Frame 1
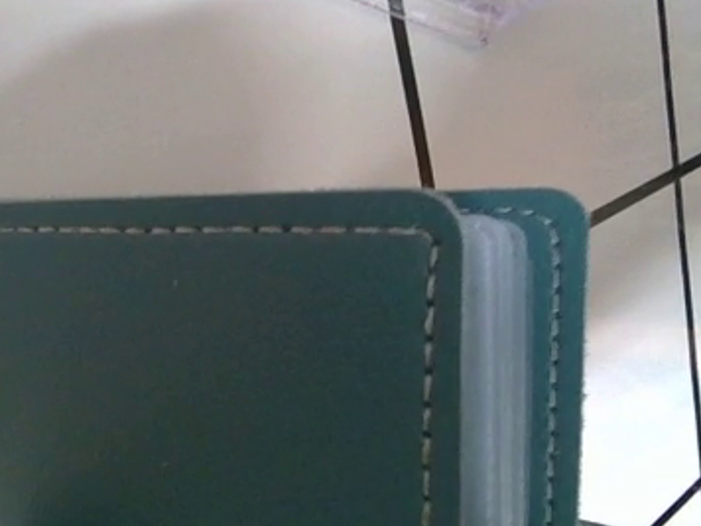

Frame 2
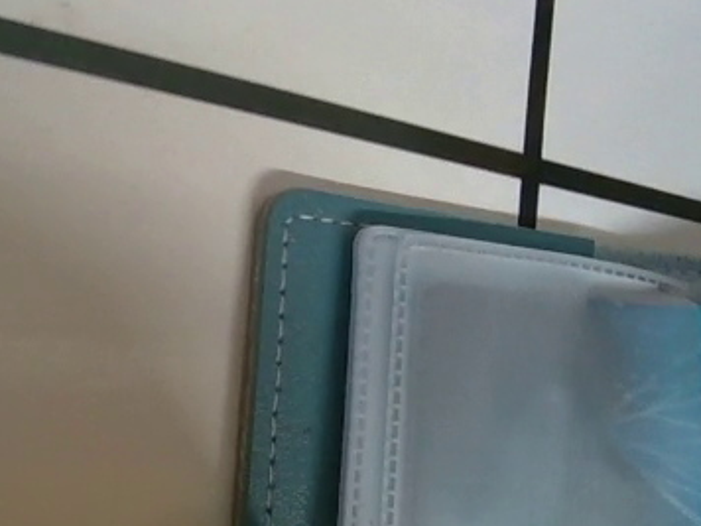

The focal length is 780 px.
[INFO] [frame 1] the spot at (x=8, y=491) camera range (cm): 9.2
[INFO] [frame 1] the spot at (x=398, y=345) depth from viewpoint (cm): 6.9
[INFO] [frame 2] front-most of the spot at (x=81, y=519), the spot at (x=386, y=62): spot at (x=81, y=519)
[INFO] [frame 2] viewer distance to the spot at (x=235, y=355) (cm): 9.4
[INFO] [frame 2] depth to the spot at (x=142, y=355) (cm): 8.8
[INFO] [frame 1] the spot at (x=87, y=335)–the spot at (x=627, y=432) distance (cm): 18.5
